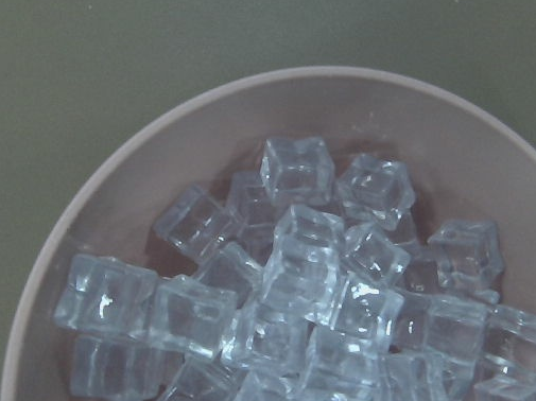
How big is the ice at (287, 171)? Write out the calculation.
True span ≈ 2.9 cm
Endpoints: (260, 171), (333, 171)
Span in pixels = 333 - 260 = 73 px
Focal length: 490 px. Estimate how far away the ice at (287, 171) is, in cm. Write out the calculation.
Distance from the camera = focal length × true span / span in pixels = 490 × 2.9 / 73 = 19.5 cm
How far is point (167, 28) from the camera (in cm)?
25.7
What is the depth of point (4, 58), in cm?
23.7
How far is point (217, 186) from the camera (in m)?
0.202
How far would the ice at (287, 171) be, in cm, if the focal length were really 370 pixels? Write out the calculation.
Distance from the camera = focal length × true span / span in pixels = 370 × 2.9 / 73 = 14.7 cm
